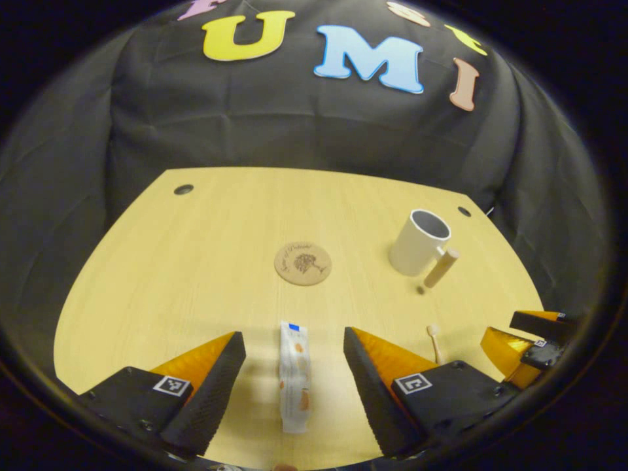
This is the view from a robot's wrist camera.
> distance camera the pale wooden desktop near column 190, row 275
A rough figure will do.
roughly 29 cm
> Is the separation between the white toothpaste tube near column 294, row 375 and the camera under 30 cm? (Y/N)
Y
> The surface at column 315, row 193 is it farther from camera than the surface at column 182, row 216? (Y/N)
Y
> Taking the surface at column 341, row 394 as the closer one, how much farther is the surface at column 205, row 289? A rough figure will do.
roughly 9 cm
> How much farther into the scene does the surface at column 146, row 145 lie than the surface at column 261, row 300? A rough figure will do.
roughly 25 cm
